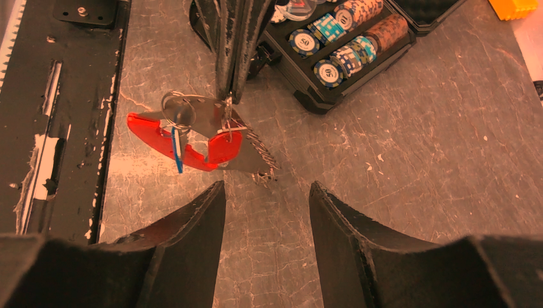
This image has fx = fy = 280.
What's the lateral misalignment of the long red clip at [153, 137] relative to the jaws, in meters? 0.079 left
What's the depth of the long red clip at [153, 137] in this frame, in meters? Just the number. 0.192
